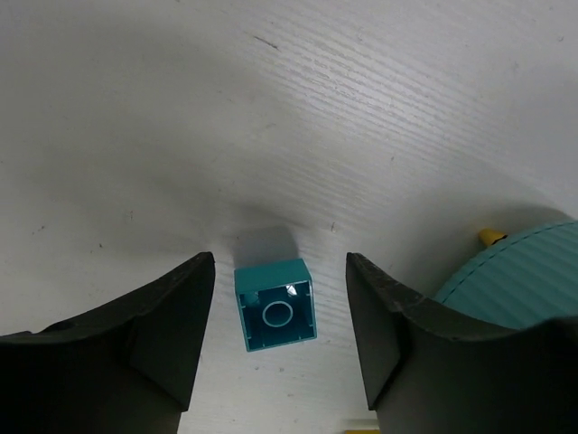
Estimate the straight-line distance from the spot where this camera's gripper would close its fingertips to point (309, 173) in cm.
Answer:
4.0

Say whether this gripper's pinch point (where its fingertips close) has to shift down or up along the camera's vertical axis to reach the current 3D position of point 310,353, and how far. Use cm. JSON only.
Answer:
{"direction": "down", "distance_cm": 5.3}

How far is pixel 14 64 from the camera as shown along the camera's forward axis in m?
0.12

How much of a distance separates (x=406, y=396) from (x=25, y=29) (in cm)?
15.7

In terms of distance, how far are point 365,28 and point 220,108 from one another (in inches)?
2.50

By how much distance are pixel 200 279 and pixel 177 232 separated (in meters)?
0.03

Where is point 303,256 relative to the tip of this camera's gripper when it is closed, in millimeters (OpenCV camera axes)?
(12, 0, 16)

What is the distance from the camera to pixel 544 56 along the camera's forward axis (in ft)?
0.50

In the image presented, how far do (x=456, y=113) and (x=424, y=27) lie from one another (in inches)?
1.51

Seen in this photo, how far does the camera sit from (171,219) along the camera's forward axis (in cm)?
14.8

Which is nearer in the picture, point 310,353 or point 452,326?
point 452,326

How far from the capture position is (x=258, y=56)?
132mm

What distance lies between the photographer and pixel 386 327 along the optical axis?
0.09 meters

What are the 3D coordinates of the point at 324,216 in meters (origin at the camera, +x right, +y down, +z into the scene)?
(0.015, -0.002, 0.160)

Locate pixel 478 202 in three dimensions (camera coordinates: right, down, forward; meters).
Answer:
(0.091, -0.009, 0.172)

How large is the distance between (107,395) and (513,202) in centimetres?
18.8

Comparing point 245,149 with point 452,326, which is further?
point 245,149

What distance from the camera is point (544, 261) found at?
136 millimetres

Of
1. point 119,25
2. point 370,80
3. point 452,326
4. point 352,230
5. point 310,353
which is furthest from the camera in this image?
point 310,353

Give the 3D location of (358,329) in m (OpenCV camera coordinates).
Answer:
(0.024, 0.039, 0.128)

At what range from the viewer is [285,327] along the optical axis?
15.7 centimetres

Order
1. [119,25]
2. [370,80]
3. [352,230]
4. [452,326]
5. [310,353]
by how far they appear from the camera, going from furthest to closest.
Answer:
[310,353], [352,230], [370,80], [119,25], [452,326]

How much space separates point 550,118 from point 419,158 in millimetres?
66

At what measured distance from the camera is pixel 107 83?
0.414 ft

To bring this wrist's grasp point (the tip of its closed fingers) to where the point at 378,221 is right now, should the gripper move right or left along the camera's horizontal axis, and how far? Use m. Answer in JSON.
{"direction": "right", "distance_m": 0.047}

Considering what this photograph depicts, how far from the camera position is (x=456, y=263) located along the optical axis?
7.21 inches
